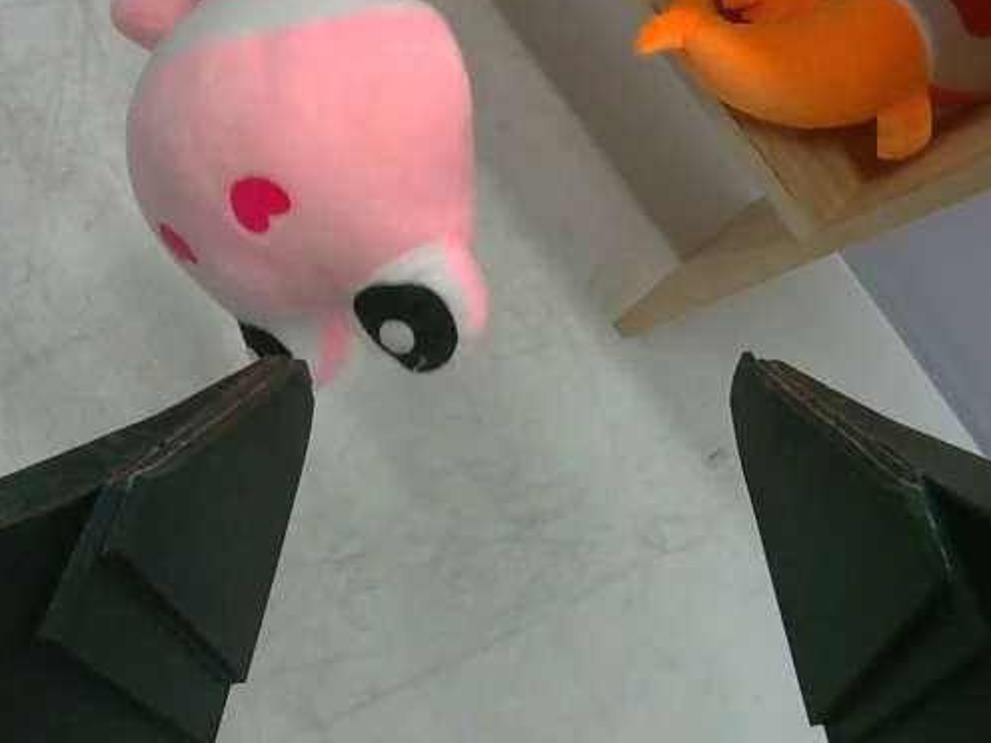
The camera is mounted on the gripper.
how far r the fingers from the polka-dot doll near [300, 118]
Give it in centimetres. about 7.0 centimeters
